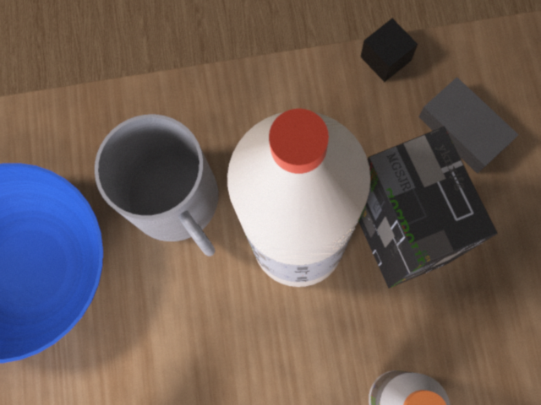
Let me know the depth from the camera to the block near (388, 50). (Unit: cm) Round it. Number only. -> 63
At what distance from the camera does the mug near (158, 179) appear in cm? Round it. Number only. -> 65
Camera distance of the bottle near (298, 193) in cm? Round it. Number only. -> 36
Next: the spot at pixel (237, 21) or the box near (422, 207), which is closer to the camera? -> box near (422, 207)
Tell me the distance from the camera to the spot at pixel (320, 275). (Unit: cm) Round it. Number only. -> 57
